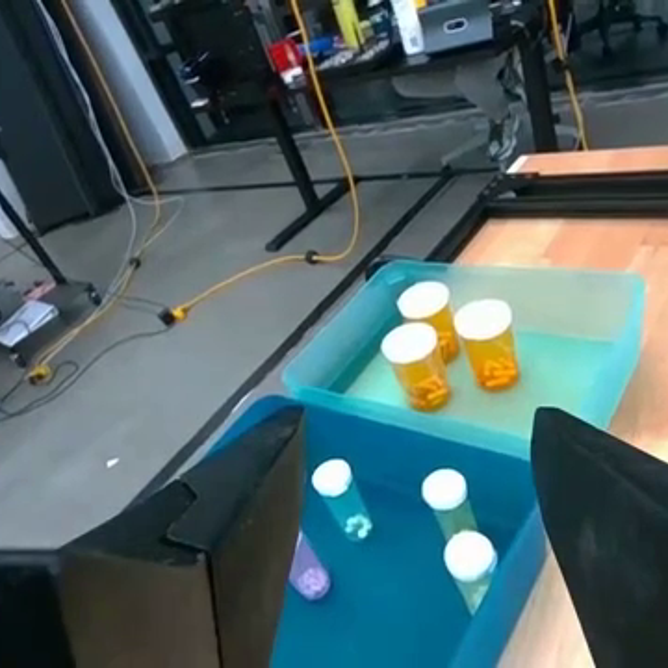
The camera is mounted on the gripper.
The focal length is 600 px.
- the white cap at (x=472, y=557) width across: 2.8 centimetres
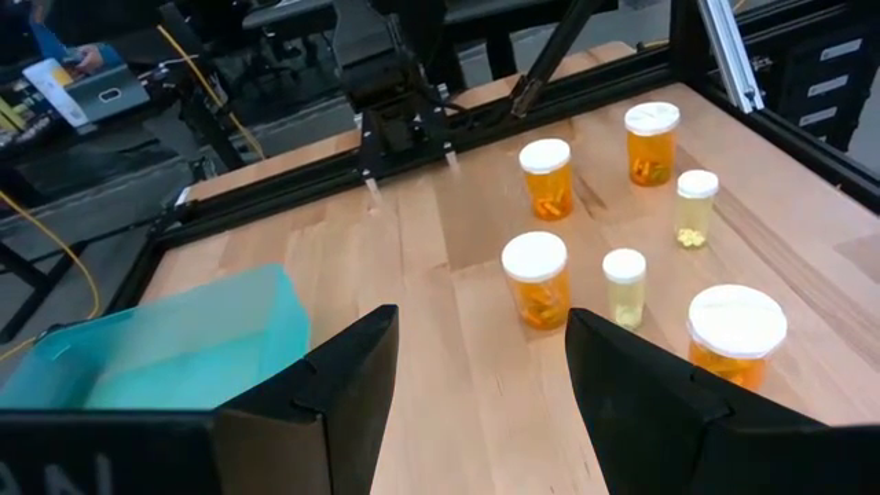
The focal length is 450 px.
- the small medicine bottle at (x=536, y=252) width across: 4.1 centimetres
